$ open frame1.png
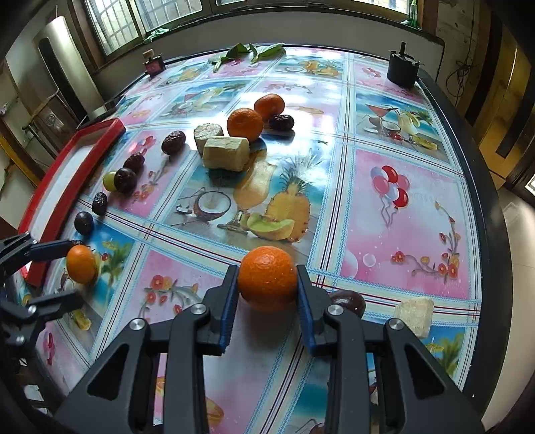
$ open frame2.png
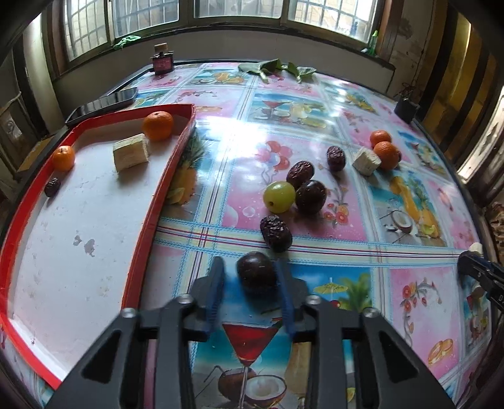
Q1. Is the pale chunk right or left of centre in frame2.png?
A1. left

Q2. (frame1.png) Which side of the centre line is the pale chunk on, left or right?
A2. right

